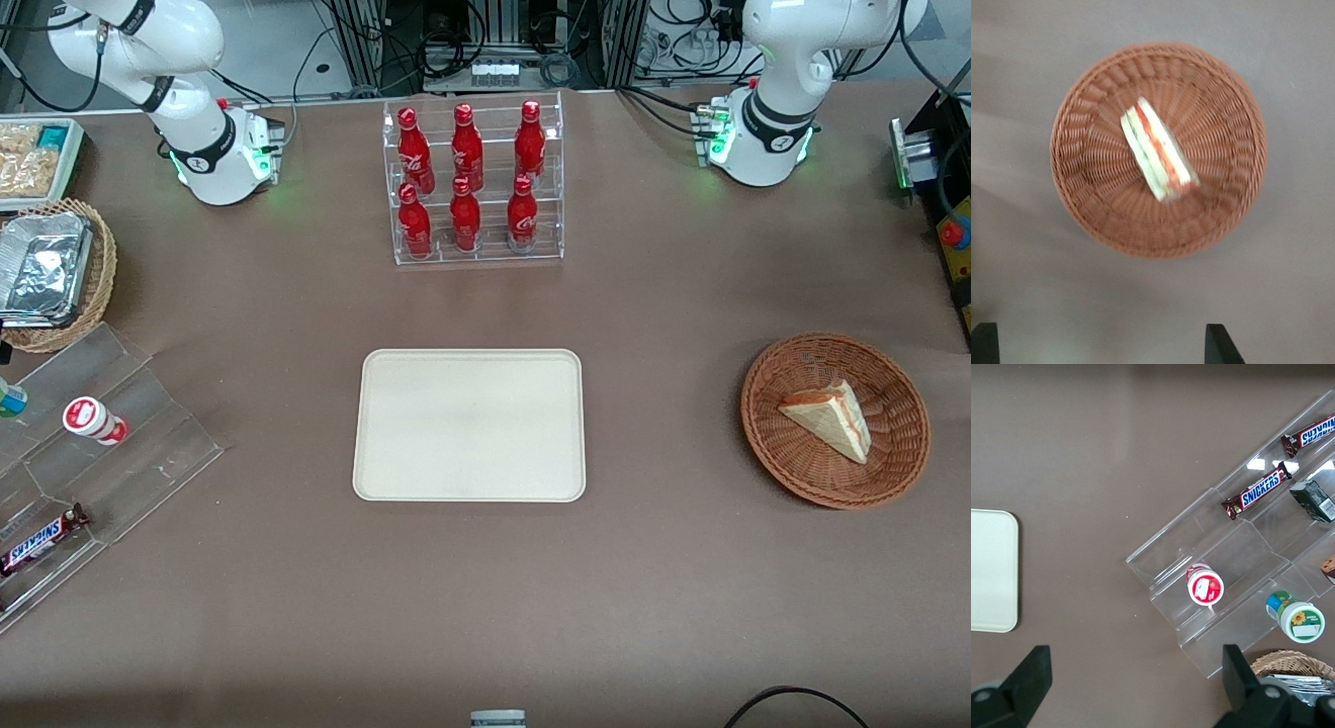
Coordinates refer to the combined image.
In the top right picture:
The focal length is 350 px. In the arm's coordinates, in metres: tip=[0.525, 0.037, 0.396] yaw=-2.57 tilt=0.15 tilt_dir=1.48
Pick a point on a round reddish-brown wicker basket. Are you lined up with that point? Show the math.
Round reddish-brown wicker basket: at (1093, 204)
Going straight down, the gripper lands at: (1144, 179)
Offset right in the image ≈ -0.078 m
Offset up in the image ≈ -0.038 m
Image right, in the arm's axes = (cos(yaw), sin(yaw)) = (cos(-2.57), sin(-2.57)) = (-0.841, -0.541)
Image up, in the arm's axes = (-sin(yaw), cos(yaw)) = (0.541, -0.841)
Move = offset right × image right + offset up × image up = -0.078 × (-0.841, -0.541) + (-0.038) × (0.541, -0.841) = (0.045, 0.074) m
New position = tip + move = (0.525, 0.037) + (0.045, 0.074) = (0.570, 0.111) m
Distance to move = √(0.045² + 0.074²) = 0.087 m
Lined up (within 0.02 m)? 0.087 ≥ 0.02, so no
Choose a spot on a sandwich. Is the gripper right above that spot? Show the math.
Sandwich: at (1155, 153)
Going straight down, the gripper lands at: (1144, 179)
Offset right in the image ≈ 0.016 m
Offset up in the image ≈ 0.048 m
Image right, in the arm's axes = (cos(yaw), sin(yaw)) = (cos(-2.57), sin(-2.57)) = (-0.841, -0.541)
Image up, in the arm's axes = (-sin(yaw), cos(yaw)) = (0.541, -0.841)
Move = offset right × image right + offset up × image up = 0.016 × (-0.841, -0.541) + 0.048 × (0.541, -0.841) = (0.013, -0.049) m
New position = tip + move = (0.525, 0.037) + (0.013, -0.049) = (0.538, -0.012) m
Distance to move = √(0.013² + (-0.049)²) = 0.051 m
Lined up (within 0.02 m)? 0.051 ≥ 0.02, so no
